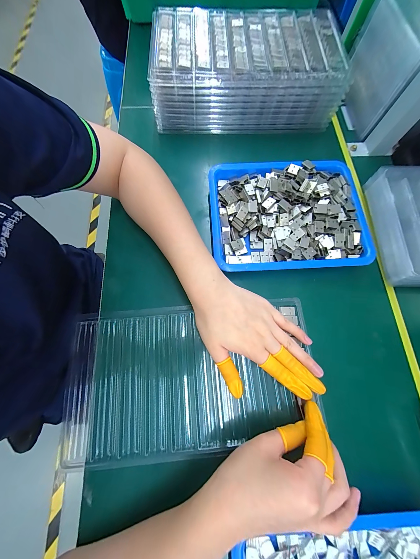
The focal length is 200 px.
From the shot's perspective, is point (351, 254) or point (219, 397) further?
point (351, 254)

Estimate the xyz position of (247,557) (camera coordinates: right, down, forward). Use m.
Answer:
(0.036, 0.261, 0.192)

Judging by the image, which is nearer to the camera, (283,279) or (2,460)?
(283,279)

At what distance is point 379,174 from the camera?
0.298 metres

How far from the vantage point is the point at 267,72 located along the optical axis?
290mm

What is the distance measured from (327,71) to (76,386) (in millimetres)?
544

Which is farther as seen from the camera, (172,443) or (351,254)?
(351,254)

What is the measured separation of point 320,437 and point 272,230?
0.795 feet

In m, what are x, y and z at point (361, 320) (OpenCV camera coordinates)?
(0.204, 0.056, 0.275)

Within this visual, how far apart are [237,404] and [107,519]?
0.557ft

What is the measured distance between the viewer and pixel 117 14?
2.170ft

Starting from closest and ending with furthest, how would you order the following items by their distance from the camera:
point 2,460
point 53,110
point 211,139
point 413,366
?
1. point 53,110
2. point 413,366
3. point 211,139
4. point 2,460

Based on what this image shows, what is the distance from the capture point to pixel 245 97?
0.319 m

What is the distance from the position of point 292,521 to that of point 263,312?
0.554 feet

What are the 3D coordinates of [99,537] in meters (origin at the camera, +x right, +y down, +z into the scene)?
(-0.108, 0.252, 0.200)

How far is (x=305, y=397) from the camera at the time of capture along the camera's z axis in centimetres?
22.6

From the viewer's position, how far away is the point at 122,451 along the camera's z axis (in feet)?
0.727

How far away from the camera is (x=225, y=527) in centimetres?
16.1

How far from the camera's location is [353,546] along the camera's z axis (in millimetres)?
199

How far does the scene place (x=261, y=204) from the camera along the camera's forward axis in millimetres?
290

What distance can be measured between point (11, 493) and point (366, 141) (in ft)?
4.626

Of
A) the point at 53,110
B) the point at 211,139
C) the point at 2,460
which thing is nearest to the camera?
the point at 53,110

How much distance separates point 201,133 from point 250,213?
0.200 m
